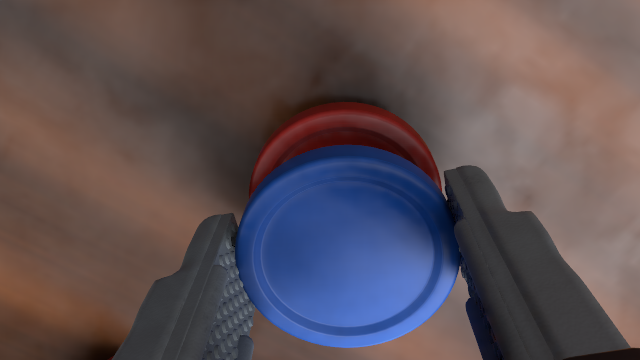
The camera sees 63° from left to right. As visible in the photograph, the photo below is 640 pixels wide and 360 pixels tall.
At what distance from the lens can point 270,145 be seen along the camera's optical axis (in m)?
0.156

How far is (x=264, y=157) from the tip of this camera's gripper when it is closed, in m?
0.033

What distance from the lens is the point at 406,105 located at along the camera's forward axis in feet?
0.551

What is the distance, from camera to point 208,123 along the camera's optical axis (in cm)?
17.2

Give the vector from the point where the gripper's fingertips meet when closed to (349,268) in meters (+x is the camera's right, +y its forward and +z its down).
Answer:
(0.000, -0.010, 0.009)

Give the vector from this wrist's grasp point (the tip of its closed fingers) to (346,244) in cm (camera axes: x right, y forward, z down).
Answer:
(-0.1, -1.3, 0.2)

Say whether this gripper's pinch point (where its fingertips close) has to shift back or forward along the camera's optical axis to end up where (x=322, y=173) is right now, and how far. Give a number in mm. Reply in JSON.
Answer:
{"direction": "back", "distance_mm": 24}

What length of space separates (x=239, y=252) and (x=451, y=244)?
5.6 centimetres

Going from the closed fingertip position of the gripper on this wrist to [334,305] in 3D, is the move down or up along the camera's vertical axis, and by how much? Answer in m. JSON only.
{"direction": "down", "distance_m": 0.020}

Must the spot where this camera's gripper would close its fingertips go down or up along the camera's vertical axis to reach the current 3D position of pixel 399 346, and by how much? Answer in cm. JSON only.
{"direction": "down", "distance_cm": 5.1}

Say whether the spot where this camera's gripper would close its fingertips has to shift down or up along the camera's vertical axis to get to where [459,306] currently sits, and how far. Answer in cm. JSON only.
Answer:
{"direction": "down", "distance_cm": 3.3}

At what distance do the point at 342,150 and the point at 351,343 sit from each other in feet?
0.191

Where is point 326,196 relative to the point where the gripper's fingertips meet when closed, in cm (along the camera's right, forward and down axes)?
(-0.6, -1.9, -1.1)

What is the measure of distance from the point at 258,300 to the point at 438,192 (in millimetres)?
57

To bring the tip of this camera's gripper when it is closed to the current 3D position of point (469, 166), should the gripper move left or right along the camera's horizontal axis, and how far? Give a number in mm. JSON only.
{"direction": "right", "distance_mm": 32}

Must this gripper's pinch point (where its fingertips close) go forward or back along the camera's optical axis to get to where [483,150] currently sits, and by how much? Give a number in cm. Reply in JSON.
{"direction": "forward", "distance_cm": 2.1}

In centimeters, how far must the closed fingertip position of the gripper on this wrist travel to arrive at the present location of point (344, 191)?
2.4

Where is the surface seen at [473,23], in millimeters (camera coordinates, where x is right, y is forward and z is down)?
(46, 157, -47)

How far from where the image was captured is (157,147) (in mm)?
176

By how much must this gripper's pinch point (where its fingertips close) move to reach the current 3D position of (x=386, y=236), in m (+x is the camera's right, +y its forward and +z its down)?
(0.010, -0.015, -0.001)
